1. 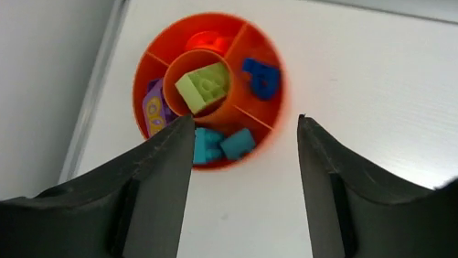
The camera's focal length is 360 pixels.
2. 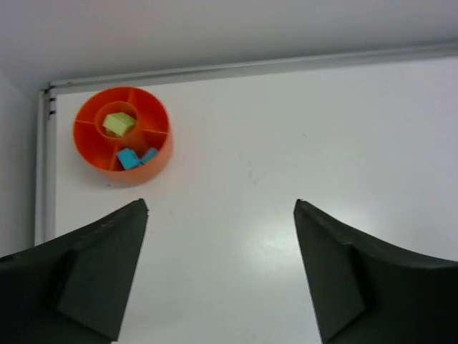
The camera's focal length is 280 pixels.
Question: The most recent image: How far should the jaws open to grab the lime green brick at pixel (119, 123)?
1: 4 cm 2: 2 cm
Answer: 1

